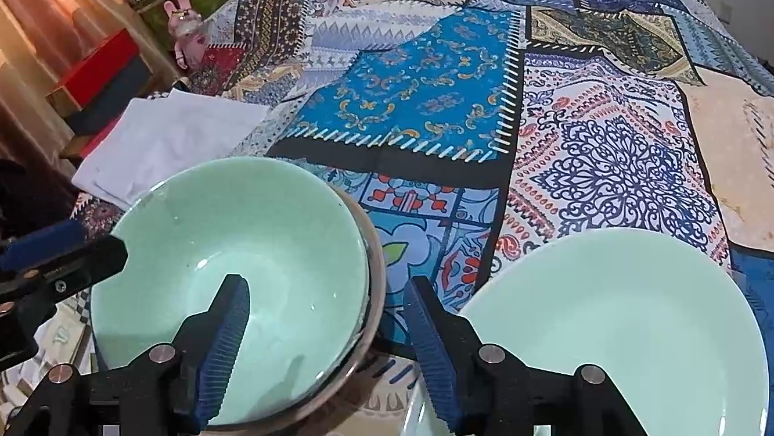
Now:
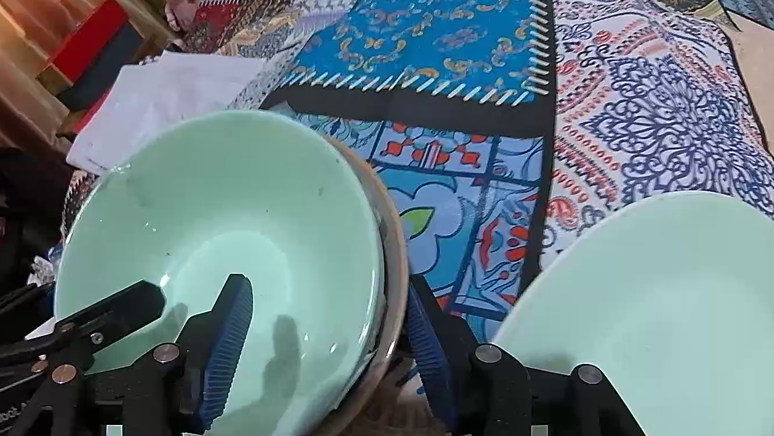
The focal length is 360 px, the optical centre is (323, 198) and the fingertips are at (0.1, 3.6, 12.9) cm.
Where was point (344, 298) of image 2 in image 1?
[334, 305]
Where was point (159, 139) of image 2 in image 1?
[186, 173]
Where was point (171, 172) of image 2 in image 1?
[197, 205]
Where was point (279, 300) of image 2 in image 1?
[276, 307]
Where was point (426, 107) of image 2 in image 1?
[407, 162]
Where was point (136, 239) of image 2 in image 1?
[159, 251]
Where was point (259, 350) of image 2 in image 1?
[255, 348]
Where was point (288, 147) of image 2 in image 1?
[296, 188]
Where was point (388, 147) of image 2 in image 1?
[374, 194]
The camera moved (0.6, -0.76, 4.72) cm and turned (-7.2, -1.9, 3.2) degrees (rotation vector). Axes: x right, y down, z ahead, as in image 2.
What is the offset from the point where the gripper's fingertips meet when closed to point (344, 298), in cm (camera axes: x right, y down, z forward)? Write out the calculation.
Match in image 1: (334, 305)
Lens distortion: small
Without the rotation = (334, 305) rotated by (7.2, 1.9, -3.2) degrees = (350, 256)
Parallax in y = 256 - 298 = -42 px
Pixels from centre = 256 - 198 = 58 px
Depth = (focal length · move down - pixels from centre · move ahead) / parallax = (360 · (-0.76) - 58 · 4.72) / (-42) = (-273.6 - 273.76) / (-42) = -547.36 / (-42) = 13.0 cm
Right of the camera = (x - centre x) · depth / focal length = (344 - 323) · 13.0 / 360 = 0.8 cm
Down from the camera = (y - centre y) · depth / focal length = (298 - 198) · 13.0 / 360 = 3.6 cm
From the fingertips = (right, down, depth) - fingertips = (0.8, 3.6, 13.0) - (0.1, 3.6, 12.9) = (0.7, 0.0, 0.1) cm
Between the fingers? yes
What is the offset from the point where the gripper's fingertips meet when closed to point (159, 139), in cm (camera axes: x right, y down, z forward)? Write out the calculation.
Match in image 1: (186, 173)
Lens distortion: too large to triangulate
Depth ≈ 16.0 cm
Right of the camera ≈ -7.9 cm
Down from the camera ≈ -2.9 cm
From the fingertips = (right, down, depth) - fingertips = (-7.9, -2.9, 16.0) - (0.1, 3.6, 12.9) = (-8.0, -6.5, 3.1) cm
Between the fingers? no
